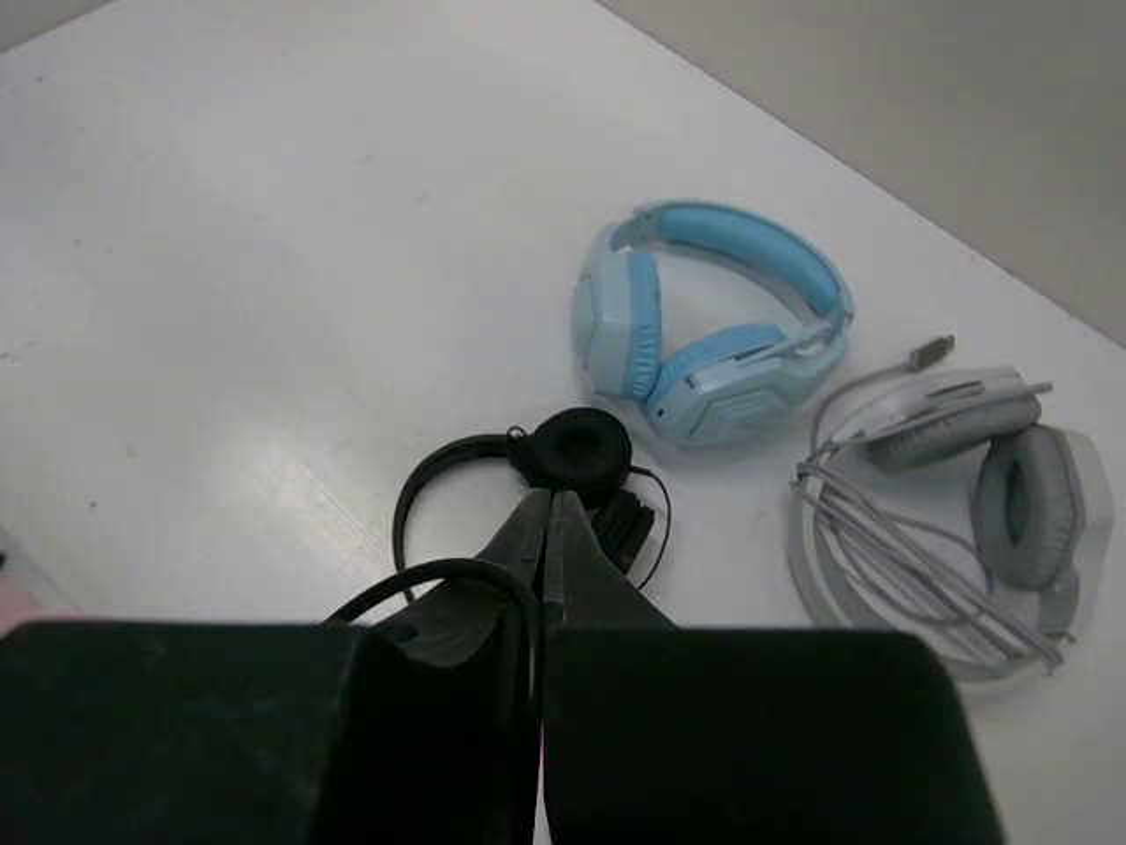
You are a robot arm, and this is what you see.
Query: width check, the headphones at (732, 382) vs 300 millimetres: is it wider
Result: No
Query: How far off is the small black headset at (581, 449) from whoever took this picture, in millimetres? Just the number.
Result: 459
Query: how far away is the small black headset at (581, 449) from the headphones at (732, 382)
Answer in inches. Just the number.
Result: 4.2
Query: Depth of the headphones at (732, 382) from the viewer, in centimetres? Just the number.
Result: 43.4
